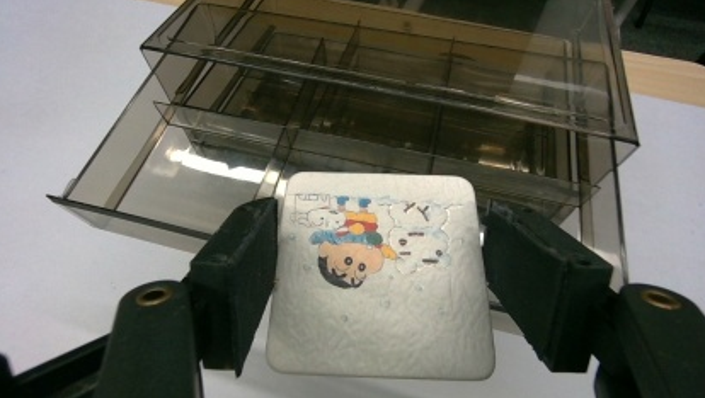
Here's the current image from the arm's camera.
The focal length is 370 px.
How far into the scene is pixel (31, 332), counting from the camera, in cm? It's roughly 20.6 centimetres from the lens.
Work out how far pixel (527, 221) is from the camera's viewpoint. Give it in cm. About 8.2 centimetres.
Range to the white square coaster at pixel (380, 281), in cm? 9.0 centimetres, roughly.
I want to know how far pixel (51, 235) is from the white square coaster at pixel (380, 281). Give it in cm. 25.3 centimetres or so.
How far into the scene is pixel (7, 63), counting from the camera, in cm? Depth: 33.3 centimetres.
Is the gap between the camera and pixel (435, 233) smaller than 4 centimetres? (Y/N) N
